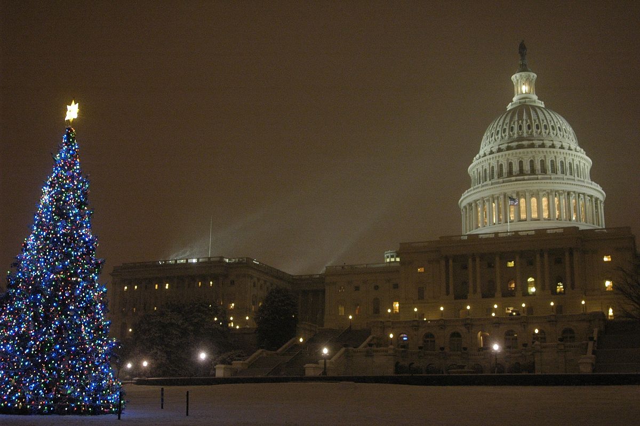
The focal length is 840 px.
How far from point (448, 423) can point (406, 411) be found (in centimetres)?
512

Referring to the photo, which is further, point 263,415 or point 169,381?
point 169,381

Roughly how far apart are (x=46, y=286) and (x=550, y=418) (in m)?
19.0

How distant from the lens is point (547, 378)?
50.4 meters

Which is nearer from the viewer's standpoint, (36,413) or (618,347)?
(36,413)

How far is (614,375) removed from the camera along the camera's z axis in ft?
161

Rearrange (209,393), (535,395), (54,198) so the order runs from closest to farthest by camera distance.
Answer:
(54,198) < (535,395) < (209,393)

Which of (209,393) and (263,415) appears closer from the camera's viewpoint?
(263,415)

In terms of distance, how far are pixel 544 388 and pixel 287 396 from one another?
587 inches

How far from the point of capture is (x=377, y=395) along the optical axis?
43.7 meters

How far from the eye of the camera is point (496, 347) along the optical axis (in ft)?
261

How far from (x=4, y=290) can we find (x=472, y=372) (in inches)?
1855

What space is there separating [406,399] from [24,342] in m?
18.3

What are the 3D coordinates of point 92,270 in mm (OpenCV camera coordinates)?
(-8891, 2257, 32938)

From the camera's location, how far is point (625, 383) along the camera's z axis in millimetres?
48719

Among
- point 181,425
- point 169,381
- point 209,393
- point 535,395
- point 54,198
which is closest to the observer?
point 181,425

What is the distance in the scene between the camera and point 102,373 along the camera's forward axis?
105 feet

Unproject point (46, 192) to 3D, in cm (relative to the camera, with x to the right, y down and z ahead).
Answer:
(-1059, -79, 3266)

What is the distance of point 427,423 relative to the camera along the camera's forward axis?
2780 centimetres

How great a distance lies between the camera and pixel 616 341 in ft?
254

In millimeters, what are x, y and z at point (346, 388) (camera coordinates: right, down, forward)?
(1672, 10877, 52438)

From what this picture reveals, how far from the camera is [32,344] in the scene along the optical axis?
3127 centimetres

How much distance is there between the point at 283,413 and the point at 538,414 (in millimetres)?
9552
